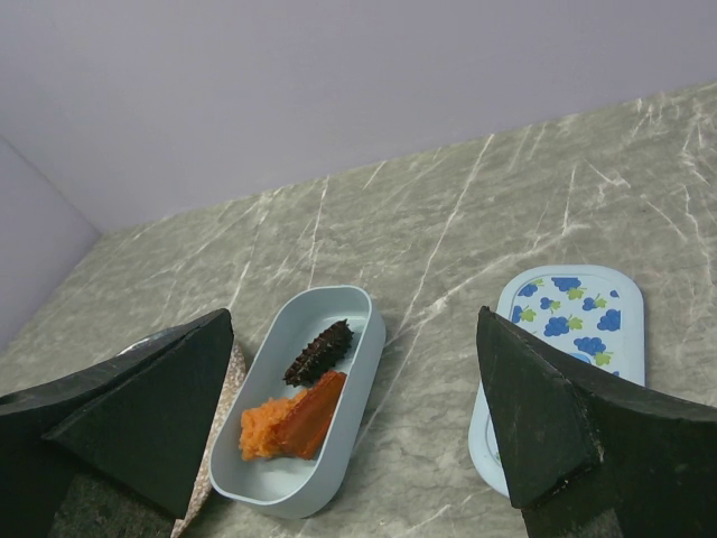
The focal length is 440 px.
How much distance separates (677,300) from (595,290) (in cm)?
5.3

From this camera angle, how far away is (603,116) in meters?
0.490

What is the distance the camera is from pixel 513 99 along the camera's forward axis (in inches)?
20.55

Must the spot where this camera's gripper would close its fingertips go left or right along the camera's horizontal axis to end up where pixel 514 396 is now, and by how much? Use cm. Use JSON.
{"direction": "right", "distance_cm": 4.2}

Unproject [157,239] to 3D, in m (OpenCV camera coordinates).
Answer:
(-0.361, -0.047, 0.755)

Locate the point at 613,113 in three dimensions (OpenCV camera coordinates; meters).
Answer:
(0.274, -0.170, 0.486)

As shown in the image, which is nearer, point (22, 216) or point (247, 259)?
point (247, 259)

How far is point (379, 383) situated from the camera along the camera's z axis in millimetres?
365

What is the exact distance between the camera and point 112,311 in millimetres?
646

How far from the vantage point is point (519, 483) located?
0.351 ft

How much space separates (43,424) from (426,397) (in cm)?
30.1

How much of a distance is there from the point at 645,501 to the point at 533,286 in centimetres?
31.3

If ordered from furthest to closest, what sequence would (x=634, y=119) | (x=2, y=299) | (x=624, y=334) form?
(x=2, y=299) → (x=634, y=119) → (x=624, y=334)

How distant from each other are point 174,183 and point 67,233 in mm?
283

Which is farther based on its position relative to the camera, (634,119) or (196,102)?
(196,102)

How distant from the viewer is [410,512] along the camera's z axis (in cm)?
28.6

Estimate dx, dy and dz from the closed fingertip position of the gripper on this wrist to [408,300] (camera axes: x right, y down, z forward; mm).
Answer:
(44, 14, 268)

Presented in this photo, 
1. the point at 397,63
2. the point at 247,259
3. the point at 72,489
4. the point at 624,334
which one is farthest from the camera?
the point at 247,259

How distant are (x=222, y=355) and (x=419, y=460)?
8.52 inches

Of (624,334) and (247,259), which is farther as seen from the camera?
(247,259)

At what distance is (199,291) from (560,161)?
46.5 centimetres

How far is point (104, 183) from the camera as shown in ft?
2.621

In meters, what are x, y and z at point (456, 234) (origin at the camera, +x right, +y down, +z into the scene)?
(0.092, -0.033, 0.453)

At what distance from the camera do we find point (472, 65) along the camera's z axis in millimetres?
505

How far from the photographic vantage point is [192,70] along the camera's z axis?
595 mm

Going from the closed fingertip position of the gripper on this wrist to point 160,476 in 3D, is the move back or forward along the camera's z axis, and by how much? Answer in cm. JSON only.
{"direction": "back", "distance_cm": 5.0}

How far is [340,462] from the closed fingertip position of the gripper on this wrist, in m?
0.198
